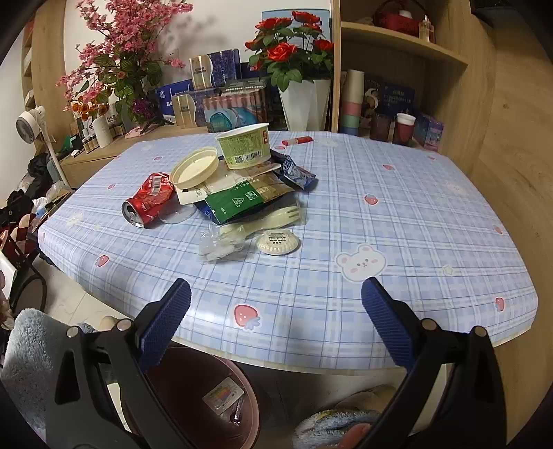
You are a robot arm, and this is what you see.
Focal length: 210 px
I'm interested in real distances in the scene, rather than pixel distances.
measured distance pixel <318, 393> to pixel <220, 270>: 54 cm
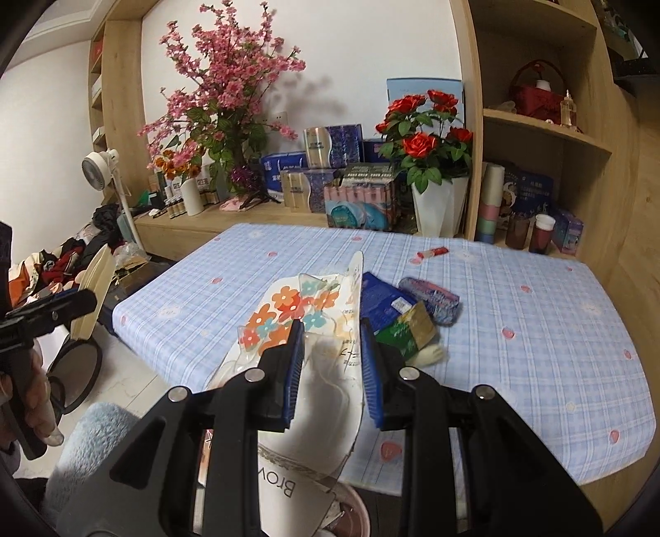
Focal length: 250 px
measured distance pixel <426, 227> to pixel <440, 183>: 18 cm
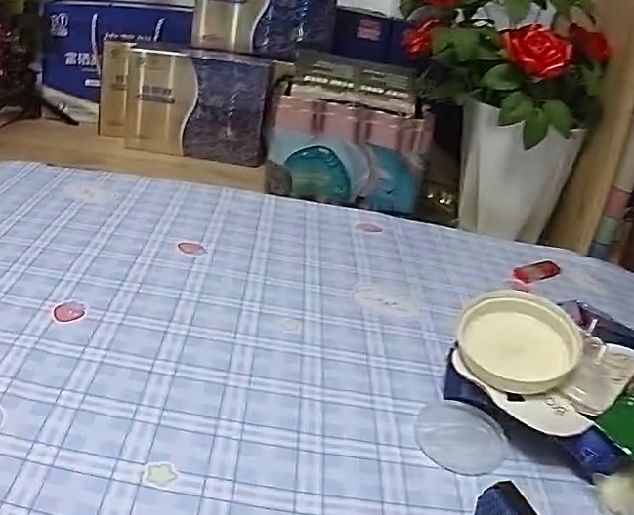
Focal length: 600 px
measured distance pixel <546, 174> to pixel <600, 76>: 16 cm
